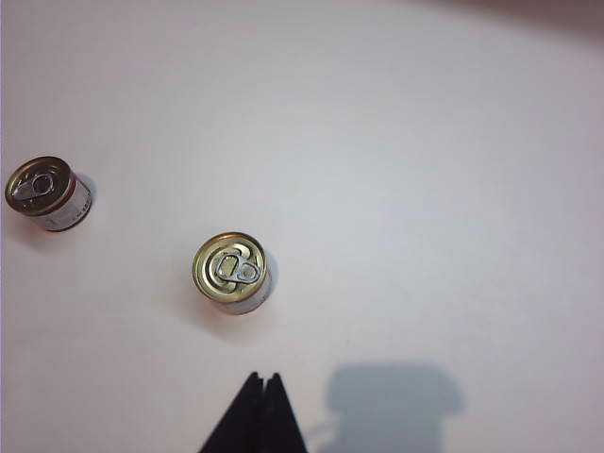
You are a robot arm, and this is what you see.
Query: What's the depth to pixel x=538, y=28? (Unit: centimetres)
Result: I'd estimate 46.1 centimetres.
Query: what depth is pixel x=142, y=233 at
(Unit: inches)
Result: Maybe 14.8 inches.
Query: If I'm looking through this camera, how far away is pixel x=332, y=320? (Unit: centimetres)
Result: Its depth is about 33.2 centimetres.
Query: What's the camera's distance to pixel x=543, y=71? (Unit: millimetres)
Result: 434 millimetres or so.
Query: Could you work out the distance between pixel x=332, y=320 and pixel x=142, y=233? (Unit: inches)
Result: About 7.2 inches apart.
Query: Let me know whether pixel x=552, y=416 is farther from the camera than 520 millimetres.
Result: no
